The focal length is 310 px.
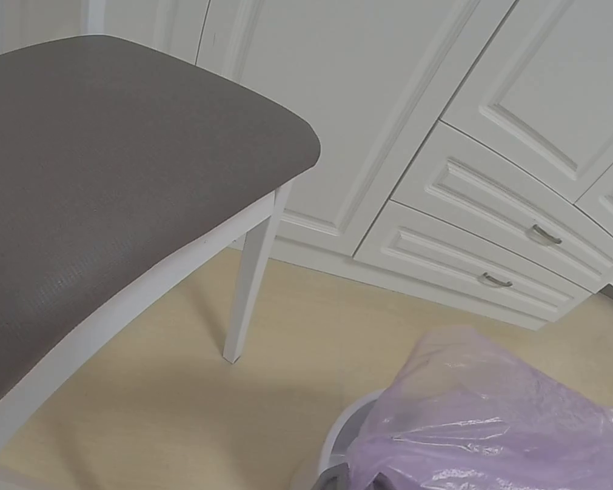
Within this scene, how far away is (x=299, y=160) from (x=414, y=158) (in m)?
0.38

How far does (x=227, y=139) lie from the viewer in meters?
0.22

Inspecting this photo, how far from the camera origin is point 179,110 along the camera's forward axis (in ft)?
0.75

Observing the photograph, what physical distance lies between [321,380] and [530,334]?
84.0 centimetres

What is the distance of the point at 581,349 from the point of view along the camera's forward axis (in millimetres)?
978

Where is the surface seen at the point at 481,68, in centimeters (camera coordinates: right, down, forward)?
(26.6, -29.9, 43.7)

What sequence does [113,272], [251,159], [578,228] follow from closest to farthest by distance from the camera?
[113,272] < [251,159] < [578,228]

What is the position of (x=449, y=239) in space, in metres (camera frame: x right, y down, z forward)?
(0.326, -0.021, 0.681)

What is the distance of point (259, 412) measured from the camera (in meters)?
0.50

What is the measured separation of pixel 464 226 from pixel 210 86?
0.58 metres

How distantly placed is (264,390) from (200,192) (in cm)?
45.7

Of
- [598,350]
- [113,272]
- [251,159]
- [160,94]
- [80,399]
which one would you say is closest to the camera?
[113,272]

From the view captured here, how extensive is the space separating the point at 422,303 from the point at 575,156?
0.54m

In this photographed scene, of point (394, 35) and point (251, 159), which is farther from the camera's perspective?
point (394, 35)

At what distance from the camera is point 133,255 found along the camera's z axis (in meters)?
0.14

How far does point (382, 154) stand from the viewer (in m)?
0.56

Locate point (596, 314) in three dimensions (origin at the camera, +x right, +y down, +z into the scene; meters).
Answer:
(1.609, 0.317, 1.276)

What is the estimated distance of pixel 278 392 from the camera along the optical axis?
53.6cm

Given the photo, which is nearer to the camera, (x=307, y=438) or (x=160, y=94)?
(x=160, y=94)

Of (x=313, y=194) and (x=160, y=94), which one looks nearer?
(x=160, y=94)

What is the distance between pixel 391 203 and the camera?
2.074ft

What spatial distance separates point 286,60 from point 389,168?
260mm

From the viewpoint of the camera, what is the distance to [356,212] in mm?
654
